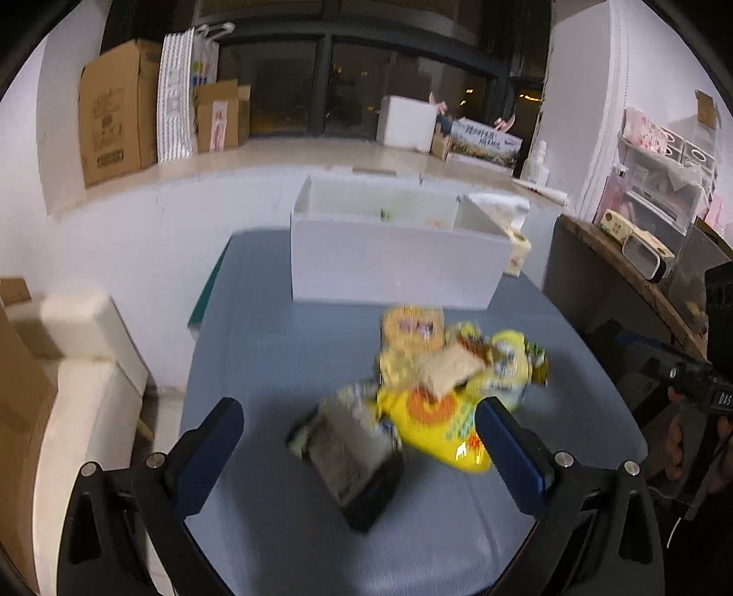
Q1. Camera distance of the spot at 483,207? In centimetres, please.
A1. ~45.5 cm

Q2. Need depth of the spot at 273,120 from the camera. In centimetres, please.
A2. ~79.6 cm

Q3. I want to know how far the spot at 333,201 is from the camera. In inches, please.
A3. ~18.6 in

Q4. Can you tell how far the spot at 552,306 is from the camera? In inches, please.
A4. ~17.5 in

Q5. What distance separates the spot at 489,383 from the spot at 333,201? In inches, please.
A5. ~15.5 in

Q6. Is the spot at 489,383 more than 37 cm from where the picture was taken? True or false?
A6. false

